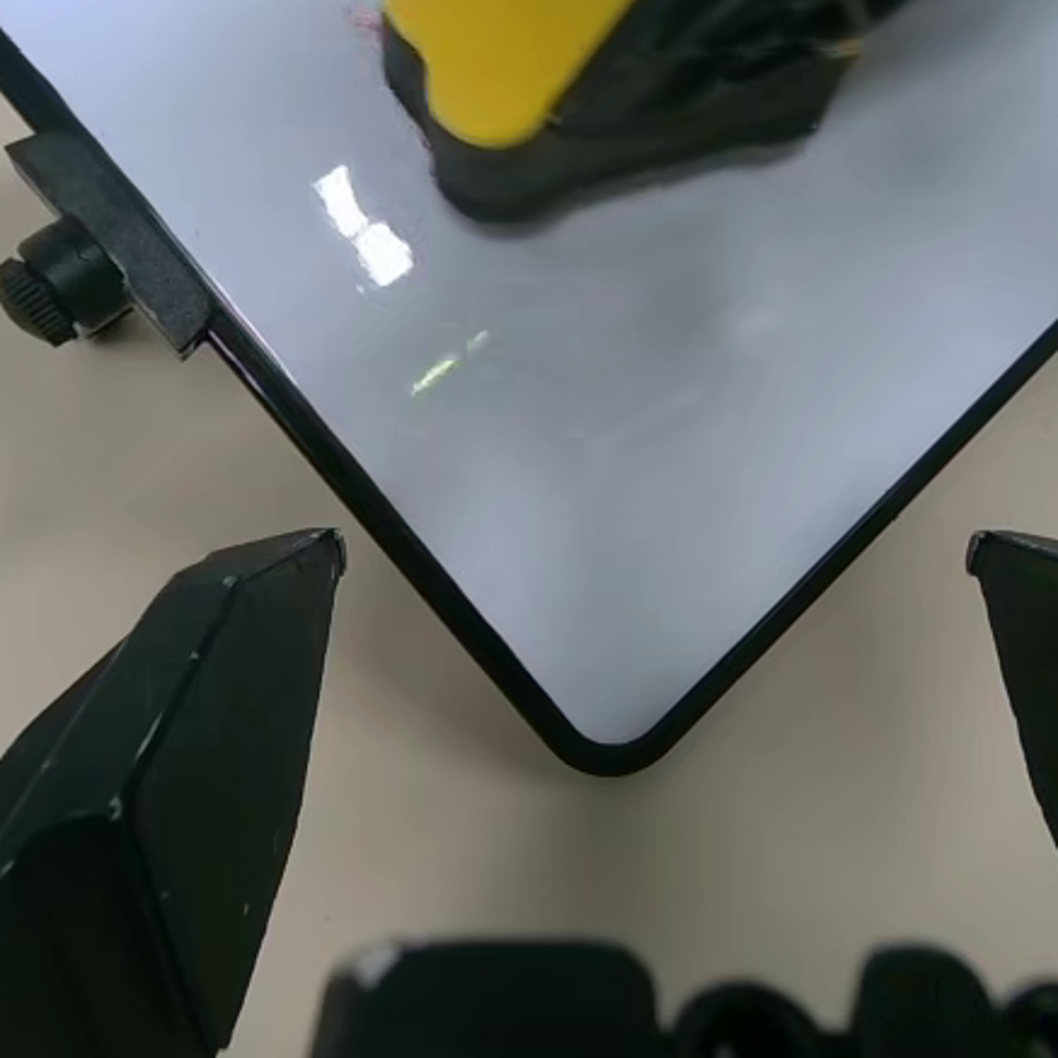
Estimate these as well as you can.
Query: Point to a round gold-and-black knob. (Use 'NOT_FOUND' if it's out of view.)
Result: NOT_FOUND
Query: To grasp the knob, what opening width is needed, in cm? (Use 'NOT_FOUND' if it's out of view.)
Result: 1.4 cm
